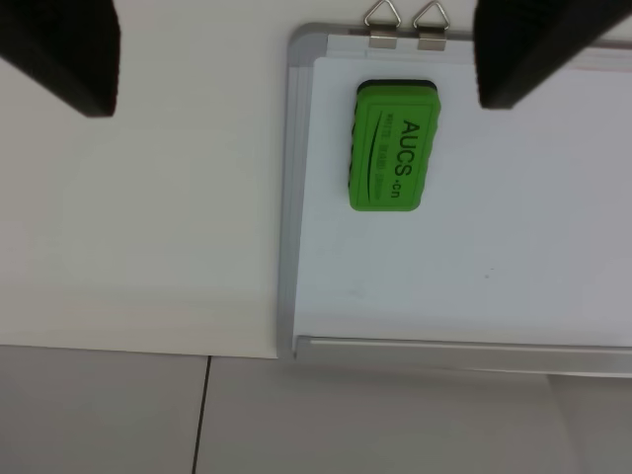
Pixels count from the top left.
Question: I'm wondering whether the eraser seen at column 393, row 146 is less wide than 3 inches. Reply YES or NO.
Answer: YES

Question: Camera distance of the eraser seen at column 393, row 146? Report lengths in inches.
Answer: approximately 17.4 inches

